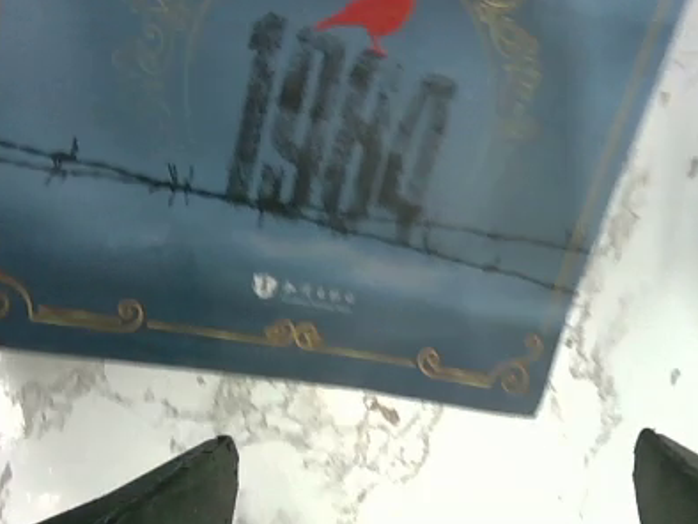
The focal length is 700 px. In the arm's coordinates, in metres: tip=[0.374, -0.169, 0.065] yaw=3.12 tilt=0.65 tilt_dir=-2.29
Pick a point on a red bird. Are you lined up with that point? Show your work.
Red bird: pixel (378, 4)
Where the gripper would land if lowered vertically: (375, 390)
Error right in the image ≈ 0.003 m
Error up in the image ≈ 0.088 m
Image right, in the arm's axes = (cos(yaw), sin(yaw)) = (cos(3.12), sin(3.12)) = (-1.000, 0.022)
Image up, in the arm's axes = (-sin(yaw), cos(yaw)) = (-0.022, -1.000)
Move = error right · image right + error up · image up = 0.003 · (-1.000, 0.022) + 0.088 · (-0.022, -1.000) = (-0.005, -0.088) m
New position = tip + move = (0.374, -0.169) + (-0.005, -0.088) = (0.369, -0.257) m
Distance to move = √((-0.005)² + (-0.088)²) = 0.088 m
Lined up (within 0.02 m)? 0.088 ≥ 0.02, so no
